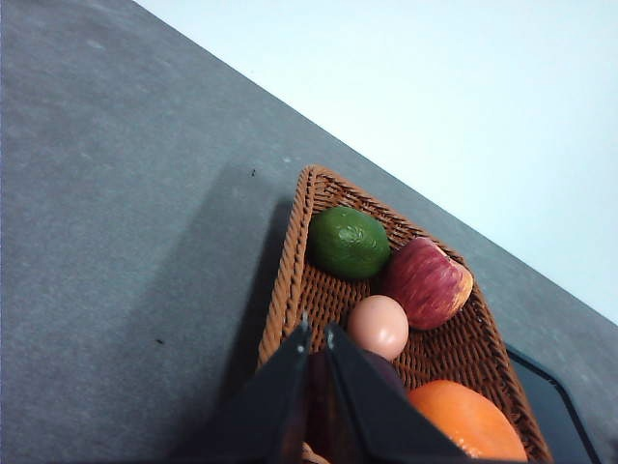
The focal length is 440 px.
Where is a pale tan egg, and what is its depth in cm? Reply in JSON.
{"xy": [377, 327], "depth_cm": 29.6}
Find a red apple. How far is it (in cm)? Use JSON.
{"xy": [428, 282], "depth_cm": 35.1}
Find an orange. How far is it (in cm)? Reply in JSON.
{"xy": [464, 420], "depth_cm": 23.6}
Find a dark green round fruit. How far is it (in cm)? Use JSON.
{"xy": [349, 242], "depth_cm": 34.8}
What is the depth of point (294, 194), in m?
0.479
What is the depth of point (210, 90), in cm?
56.6
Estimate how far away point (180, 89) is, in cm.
51.2
